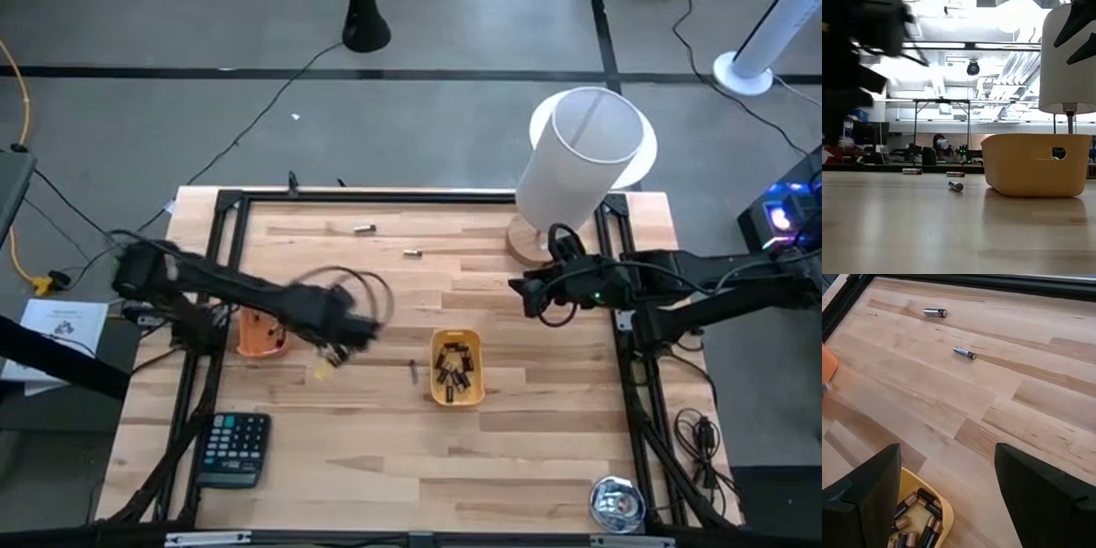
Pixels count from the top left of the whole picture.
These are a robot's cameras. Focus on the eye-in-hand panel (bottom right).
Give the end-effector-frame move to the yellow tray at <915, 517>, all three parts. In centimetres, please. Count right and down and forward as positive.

[-2.8, +19.8, +16.8]

